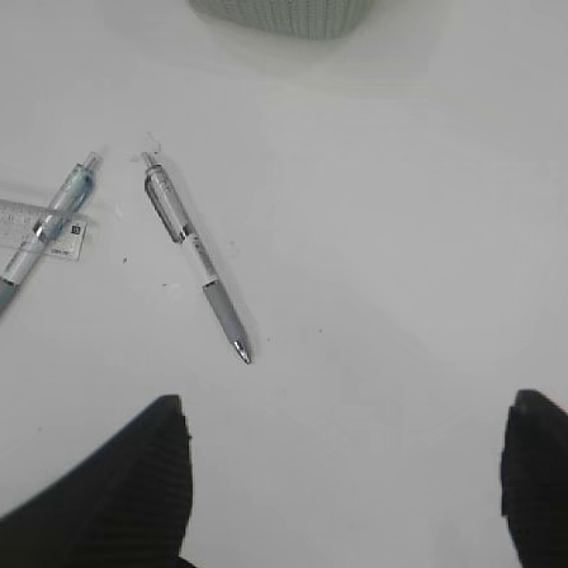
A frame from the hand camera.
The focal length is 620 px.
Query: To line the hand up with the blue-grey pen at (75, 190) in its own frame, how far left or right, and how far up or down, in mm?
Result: Left: 163 mm, down: 38 mm
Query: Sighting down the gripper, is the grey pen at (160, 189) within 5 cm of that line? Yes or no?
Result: No
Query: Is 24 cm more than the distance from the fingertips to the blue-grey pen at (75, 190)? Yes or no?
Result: No
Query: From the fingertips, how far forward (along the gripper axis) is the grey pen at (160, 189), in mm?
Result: 286 mm
